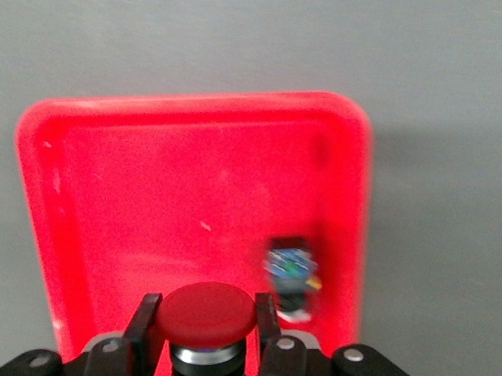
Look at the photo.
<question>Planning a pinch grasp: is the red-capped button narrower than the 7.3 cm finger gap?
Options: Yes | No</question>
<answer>Yes</answer>
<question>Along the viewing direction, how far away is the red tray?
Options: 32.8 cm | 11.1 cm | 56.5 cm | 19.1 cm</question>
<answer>32.8 cm</answer>
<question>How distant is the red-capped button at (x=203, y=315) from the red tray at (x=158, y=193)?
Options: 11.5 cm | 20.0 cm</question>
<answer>20.0 cm</answer>
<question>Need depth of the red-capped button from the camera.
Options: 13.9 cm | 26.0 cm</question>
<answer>13.9 cm</answer>
